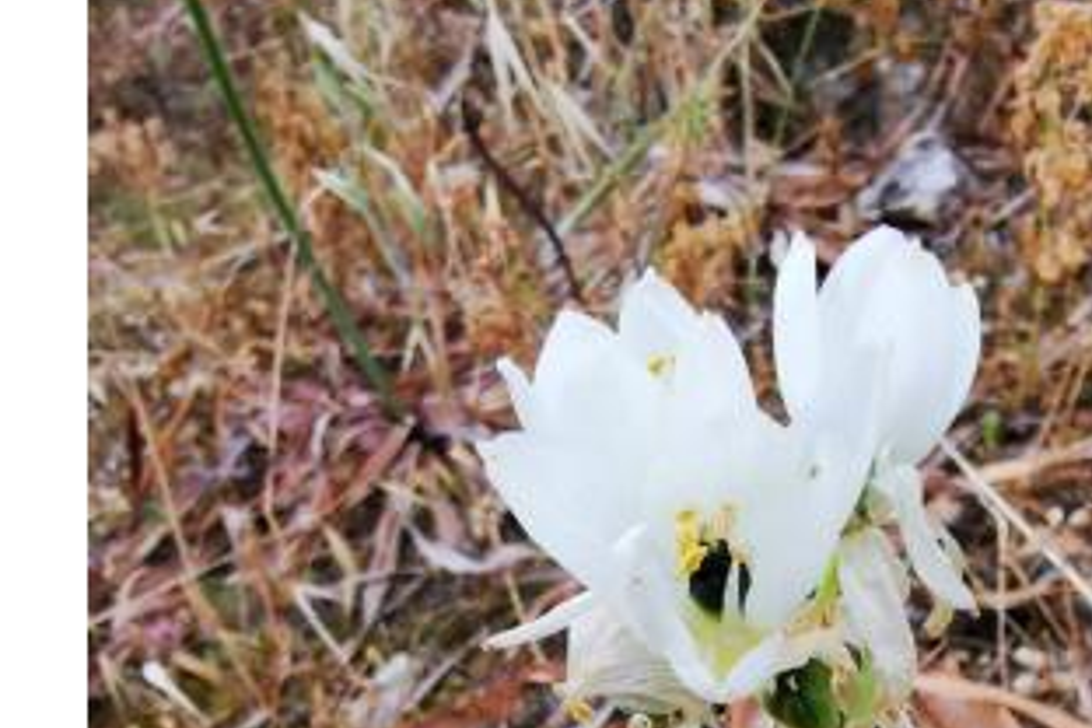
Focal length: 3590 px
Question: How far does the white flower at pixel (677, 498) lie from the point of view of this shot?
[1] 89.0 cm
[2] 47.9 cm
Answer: 2

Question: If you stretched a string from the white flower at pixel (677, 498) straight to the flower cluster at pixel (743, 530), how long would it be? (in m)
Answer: 0.011 m

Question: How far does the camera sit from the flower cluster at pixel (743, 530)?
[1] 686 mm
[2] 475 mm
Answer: 2

